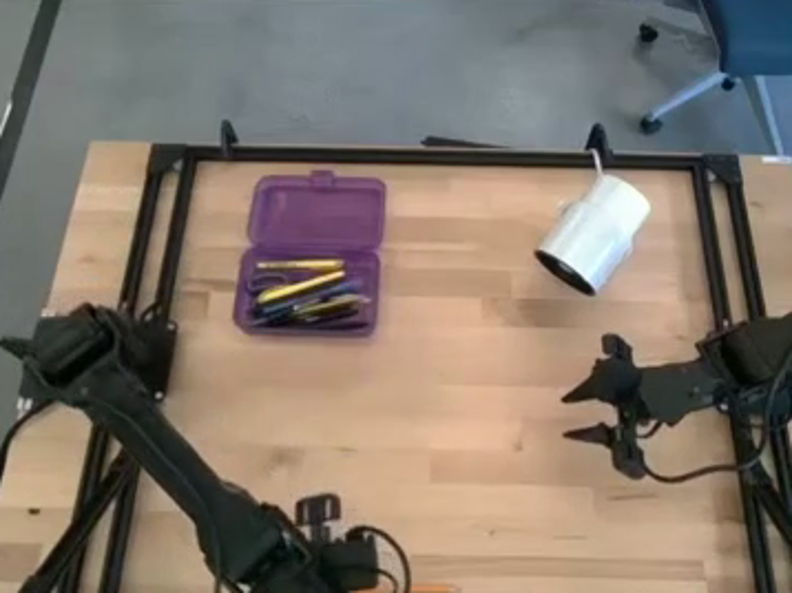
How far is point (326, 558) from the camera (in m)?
0.762
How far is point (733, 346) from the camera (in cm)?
79.2
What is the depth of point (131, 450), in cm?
63.0
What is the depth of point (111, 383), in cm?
62.9
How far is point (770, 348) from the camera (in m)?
0.773
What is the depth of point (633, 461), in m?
0.820
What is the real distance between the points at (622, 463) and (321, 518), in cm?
35.6
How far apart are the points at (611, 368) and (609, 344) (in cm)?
8.9
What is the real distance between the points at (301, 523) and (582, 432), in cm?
36.3
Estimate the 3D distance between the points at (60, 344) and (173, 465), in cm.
15.8
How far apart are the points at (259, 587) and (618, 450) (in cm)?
42.6
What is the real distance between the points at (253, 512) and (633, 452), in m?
0.440
